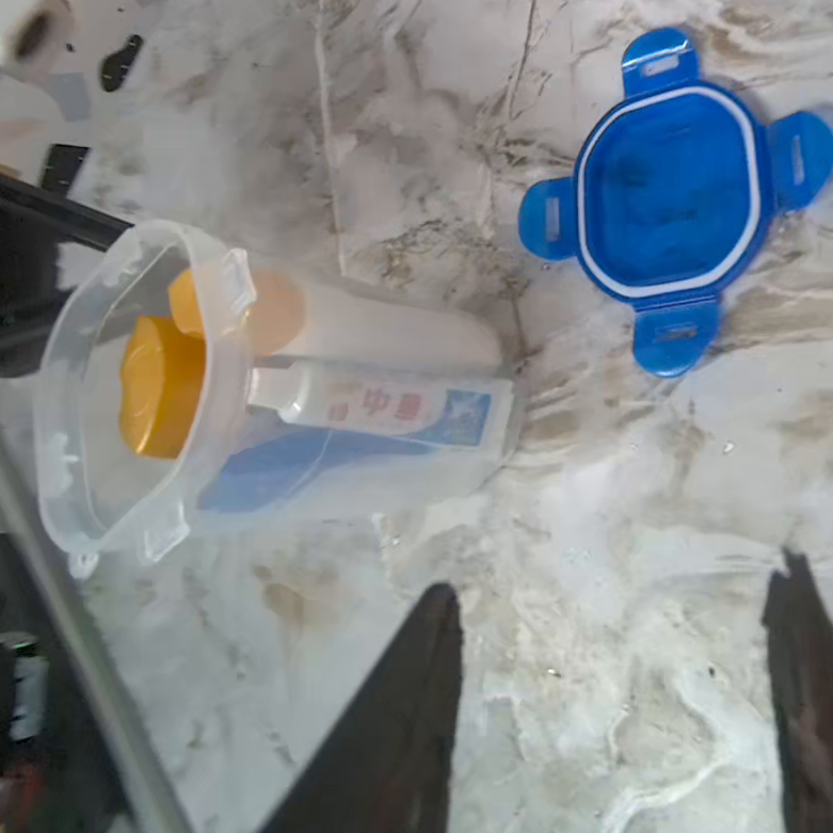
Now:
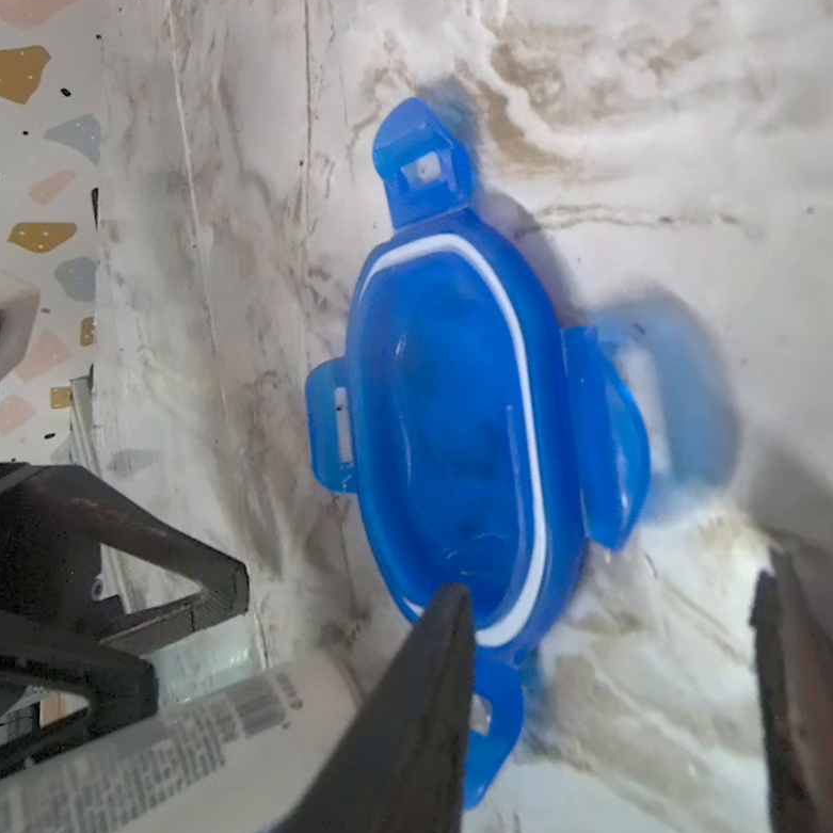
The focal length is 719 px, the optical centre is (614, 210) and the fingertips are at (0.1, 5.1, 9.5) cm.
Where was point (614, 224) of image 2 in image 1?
[799, 79]
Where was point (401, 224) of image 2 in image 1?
[637, 92]
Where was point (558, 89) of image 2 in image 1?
[767, 25]
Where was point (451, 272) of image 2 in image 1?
[687, 109]
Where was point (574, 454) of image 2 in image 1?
[771, 179]
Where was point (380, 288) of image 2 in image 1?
[620, 125]
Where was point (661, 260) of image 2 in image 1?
[828, 90]
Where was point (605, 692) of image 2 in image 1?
[773, 296]
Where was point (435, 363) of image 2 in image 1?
[648, 169]
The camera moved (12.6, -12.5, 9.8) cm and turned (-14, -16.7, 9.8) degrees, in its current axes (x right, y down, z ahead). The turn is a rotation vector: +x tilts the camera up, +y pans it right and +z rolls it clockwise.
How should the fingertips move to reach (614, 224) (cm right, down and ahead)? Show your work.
Same point in image 1: (799, 79)
Lens distortion: small
With the camera's turn undone = (799, 79) rotated by (14, 16.7, -9.8) degrees = (1029, -206)
Shift in y = -206 - 224 = -430 px
Pixels from centre = -206 - 210 = -416 px
Depth = (focal length * move down - pixels from centre * move ahead) / shift = (719 * (-12.5) - (-416) * 9.8) / (-430) = (-8987.5 - (-4076.8)) / (-430) = -4910.7 / (-430) = 11.4 cm
Right of the camera = (x - centre x) * depth / focal length = (614 - 614) * 11.4 / 719 = 0.0 cm
Down from the camera = (y - centre y) * depth / focal length = (224 - 210) * 11.4 / 719 = 0.2 cm
Offset = (right, down, depth) - fingertips = (0.0, 0.2, 11.4) - (0.1, 5.1, 9.5) = (-0.1, -4.9, 1.9) cm
Would the fingertips close on that exact spot? no
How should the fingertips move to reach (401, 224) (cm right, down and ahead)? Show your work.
Same point in image 1: (637, 92)
Lens distortion: small
With the camera's turn undone = (637, 92) rotated by (14, 16.7, -9.8) degrees = (825, -134)
Shift in x = 825 - 401 = 424 px
Pixels from centre = 825 - 614 = 211 px
Depth = (focal length * move right - pixels from centre * move ahead) / shift = (719 * 12.6 - 211 * 9.8) / 424 = (9059.4 - 2067.8) / 424 = 6991.6 / 424 = 16.5 cm
Right of the camera = (x - centre x) * depth / focal length = (401 - 614) * 16.5 / 719 = -4.9 cm
Down from the camera = (y - centre y) * depth / focal length = (224 - 210) * 16.5 / 719 = 0.3 cm
Offset = (right, down, depth) - fingertips = (-4.9, 0.3, 16.5) - (0.1, 5.1, 9.5) = (-5.0, -4.8, 7.0) cm
Would the fingertips close on that exact spot? no
